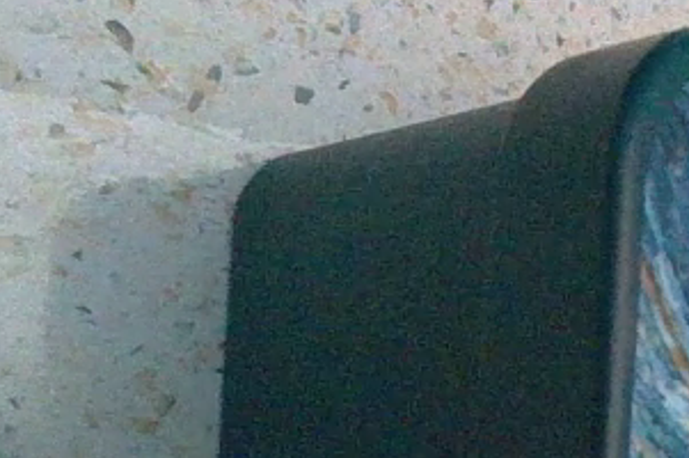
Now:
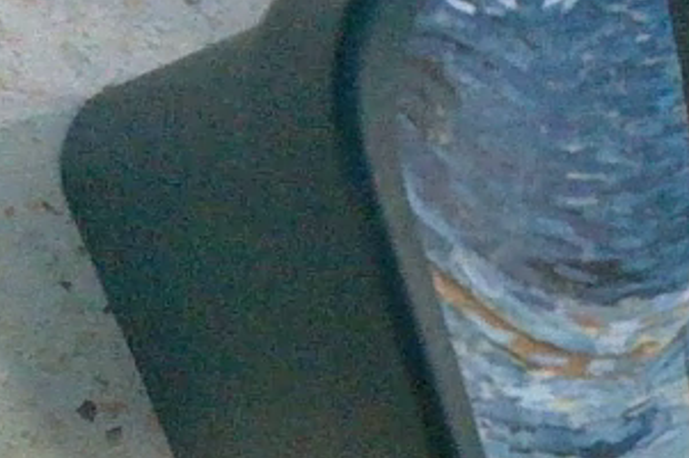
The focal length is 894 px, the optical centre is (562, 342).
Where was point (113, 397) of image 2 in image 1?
out of view
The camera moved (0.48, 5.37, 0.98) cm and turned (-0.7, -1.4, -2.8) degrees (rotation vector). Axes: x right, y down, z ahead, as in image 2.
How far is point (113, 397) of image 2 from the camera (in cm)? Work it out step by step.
In image 1: out of view, so can't triangulate
Depth ≈ 11.3 cm
